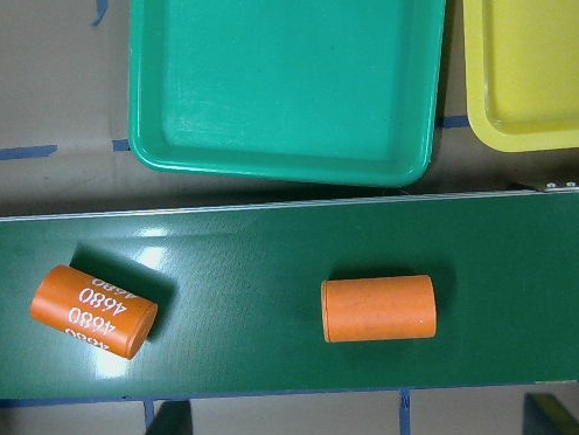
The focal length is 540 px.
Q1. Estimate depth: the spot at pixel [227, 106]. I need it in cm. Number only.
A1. 47.4

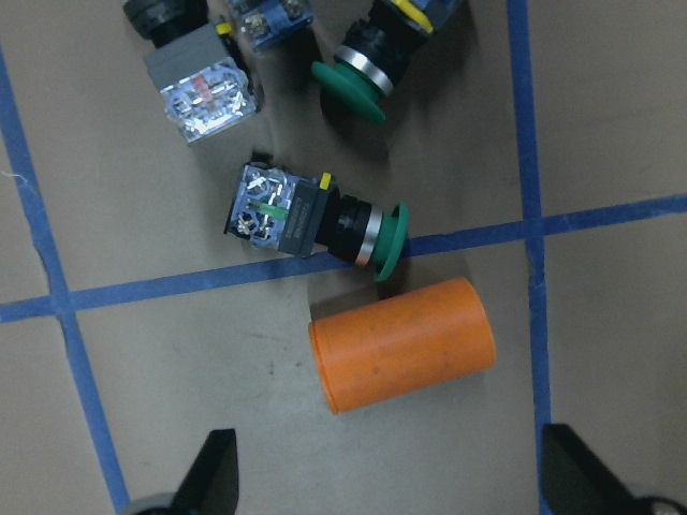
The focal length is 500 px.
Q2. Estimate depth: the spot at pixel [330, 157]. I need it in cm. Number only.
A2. 21.3

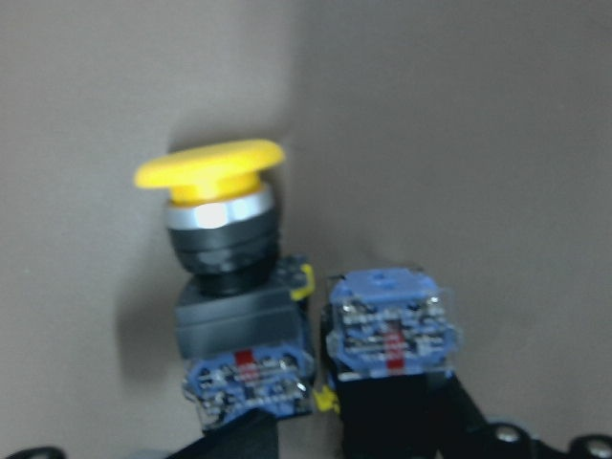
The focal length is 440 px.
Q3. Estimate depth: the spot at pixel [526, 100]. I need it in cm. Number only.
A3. 15.4

